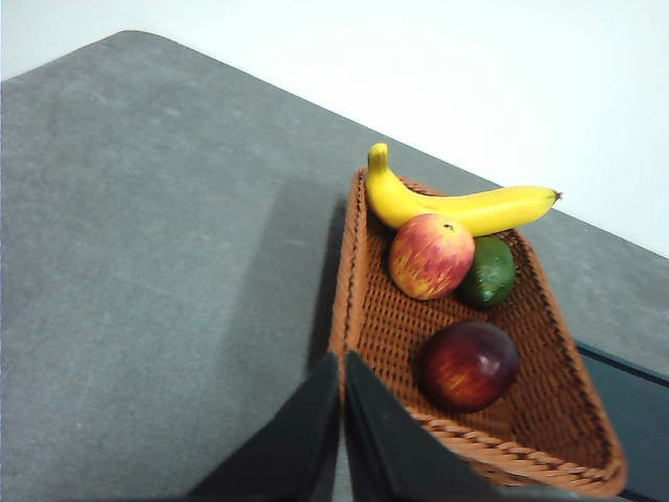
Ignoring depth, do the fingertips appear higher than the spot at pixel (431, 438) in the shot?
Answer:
Yes
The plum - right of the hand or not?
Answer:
Yes
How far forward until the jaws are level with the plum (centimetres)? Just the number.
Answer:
16
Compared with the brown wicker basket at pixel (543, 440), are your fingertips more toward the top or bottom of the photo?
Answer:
Top
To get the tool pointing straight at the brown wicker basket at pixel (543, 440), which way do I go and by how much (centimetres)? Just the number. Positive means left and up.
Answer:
(-14, -17)
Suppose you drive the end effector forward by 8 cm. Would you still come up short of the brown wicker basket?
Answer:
Yes
